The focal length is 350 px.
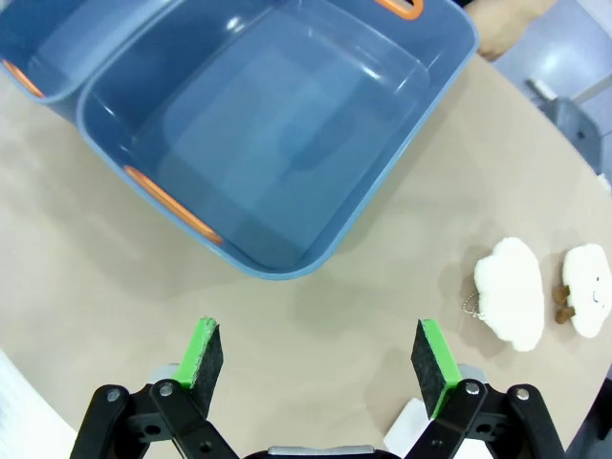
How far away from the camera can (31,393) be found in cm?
24.2

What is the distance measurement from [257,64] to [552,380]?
45.2 cm

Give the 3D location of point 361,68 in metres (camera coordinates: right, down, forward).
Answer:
(0.054, -0.164, 0.308)

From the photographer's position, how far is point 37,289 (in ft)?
0.851

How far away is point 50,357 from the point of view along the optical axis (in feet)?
0.827

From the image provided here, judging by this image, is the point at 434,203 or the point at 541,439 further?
the point at 434,203

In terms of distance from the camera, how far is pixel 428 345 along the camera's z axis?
0.117m

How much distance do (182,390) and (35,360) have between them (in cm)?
28.9

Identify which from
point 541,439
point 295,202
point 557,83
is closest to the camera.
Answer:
point 541,439

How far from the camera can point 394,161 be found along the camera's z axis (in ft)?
0.658

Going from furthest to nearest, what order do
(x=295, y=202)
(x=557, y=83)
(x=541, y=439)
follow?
(x=557, y=83) → (x=295, y=202) → (x=541, y=439)

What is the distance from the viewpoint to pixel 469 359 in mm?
286

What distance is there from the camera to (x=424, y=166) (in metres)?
0.308

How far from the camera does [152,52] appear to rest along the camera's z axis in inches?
8.69

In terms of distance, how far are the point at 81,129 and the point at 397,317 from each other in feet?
0.934

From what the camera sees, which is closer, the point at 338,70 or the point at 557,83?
the point at 338,70

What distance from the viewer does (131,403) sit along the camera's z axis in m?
0.088

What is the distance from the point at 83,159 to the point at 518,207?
439 mm

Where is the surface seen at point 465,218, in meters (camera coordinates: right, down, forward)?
(0.150, -0.017, 0.305)

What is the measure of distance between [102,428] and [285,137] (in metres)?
0.265

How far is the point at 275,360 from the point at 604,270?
0.356 m

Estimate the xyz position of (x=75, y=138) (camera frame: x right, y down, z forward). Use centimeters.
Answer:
(-23.1, -9.8, 28.1)

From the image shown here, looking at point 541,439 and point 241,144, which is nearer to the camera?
point 541,439
